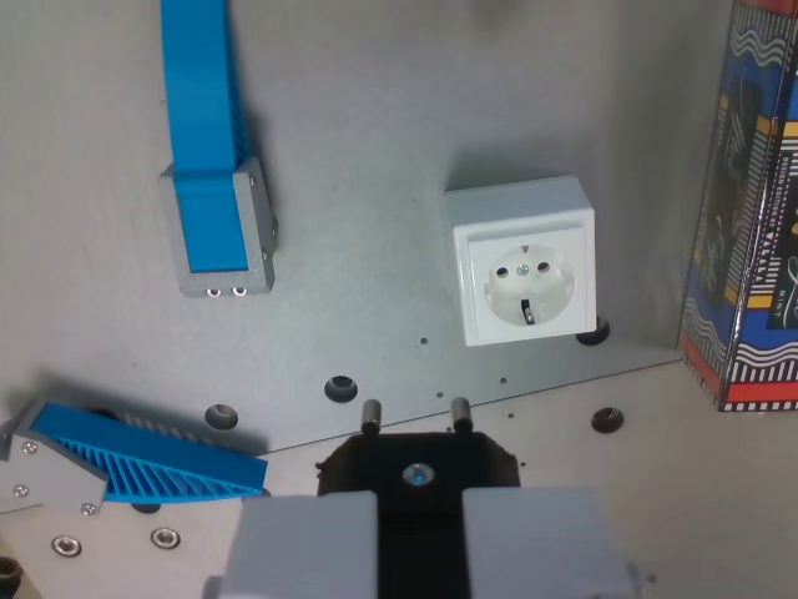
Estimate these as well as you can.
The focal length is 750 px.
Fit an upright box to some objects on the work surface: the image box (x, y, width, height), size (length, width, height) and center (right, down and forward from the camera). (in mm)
1. white power socket: [445, 176, 151, 170]; [61, 60, 53]; [56, -20, 353] mm

